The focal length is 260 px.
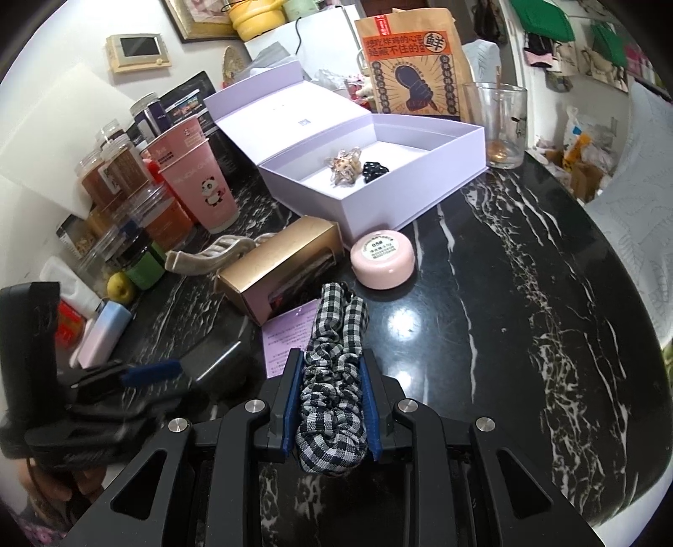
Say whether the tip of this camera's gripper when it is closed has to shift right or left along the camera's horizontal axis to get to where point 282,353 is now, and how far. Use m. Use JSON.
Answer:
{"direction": "left", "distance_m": 0.034}

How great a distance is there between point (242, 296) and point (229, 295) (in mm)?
33

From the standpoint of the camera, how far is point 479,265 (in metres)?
0.180

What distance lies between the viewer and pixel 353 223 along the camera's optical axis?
0.206 meters

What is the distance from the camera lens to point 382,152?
36.9 centimetres

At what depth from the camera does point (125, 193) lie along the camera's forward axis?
0.996 feet

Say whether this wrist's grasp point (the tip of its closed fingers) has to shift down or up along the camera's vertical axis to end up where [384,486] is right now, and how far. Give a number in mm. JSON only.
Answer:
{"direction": "down", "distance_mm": 70}

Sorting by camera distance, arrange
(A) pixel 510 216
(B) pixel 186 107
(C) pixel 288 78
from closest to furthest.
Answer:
(A) pixel 510 216
(B) pixel 186 107
(C) pixel 288 78

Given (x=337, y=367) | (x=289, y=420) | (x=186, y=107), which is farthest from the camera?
(x=186, y=107)

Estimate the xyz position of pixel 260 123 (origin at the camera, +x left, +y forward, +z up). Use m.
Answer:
(0.126, 0.381, 0.290)

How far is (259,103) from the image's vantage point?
0.413 metres

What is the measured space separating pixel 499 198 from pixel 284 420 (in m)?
0.281

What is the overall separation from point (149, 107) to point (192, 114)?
125 mm

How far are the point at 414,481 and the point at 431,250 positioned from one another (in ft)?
0.622

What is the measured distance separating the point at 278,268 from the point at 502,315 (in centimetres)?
16.2

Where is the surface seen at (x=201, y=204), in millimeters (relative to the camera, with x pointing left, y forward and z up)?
(186, 323, 118)

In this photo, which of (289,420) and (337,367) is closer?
(289,420)

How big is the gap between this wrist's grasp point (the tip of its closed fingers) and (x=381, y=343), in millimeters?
50

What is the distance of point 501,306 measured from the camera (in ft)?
0.499

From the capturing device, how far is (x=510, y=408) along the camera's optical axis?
0.360 ft

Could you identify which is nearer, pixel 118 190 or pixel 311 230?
pixel 311 230

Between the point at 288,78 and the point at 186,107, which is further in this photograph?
the point at 288,78

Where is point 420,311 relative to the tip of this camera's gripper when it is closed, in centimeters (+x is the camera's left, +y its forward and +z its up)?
(-6.1, 4.4, 2.0)

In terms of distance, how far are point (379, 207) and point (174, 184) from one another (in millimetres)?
281

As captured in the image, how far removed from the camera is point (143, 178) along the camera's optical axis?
0.313 metres

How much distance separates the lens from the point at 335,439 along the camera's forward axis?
79mm

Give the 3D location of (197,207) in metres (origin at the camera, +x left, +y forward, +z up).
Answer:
(0.193, 0.325, 0.115)
